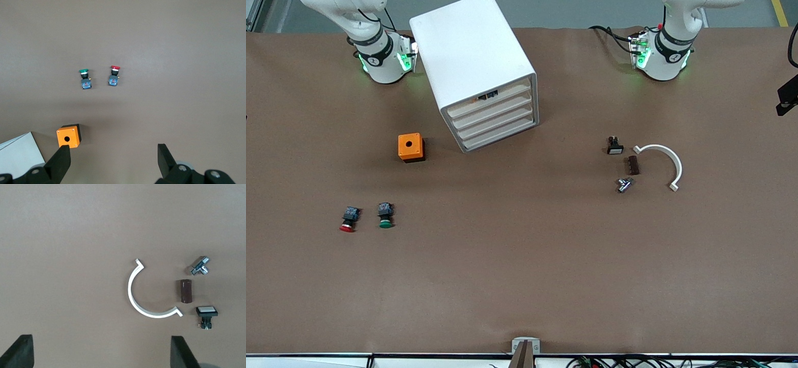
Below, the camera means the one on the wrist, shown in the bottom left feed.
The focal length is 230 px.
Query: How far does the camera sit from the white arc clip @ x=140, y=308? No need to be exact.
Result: 26 in
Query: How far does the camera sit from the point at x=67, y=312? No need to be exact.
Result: 27 in
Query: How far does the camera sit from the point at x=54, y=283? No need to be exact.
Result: 26 in
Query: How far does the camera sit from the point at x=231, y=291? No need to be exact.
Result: 26 in
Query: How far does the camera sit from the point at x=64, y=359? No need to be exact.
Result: 28 in
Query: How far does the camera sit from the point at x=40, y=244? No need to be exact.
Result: 25 in
